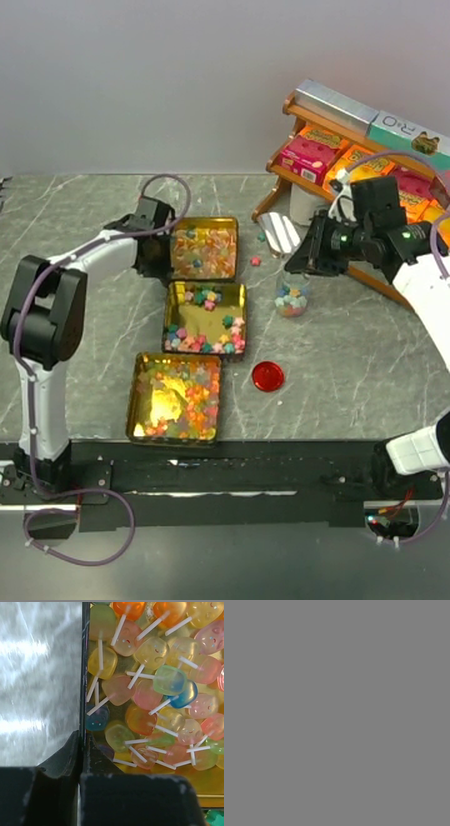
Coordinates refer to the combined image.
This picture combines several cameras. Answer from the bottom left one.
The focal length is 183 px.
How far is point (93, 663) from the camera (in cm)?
13.6
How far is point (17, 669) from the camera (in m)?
0.141
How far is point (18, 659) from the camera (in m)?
0.139
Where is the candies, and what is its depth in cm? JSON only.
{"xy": [170, 680], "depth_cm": 14.3}
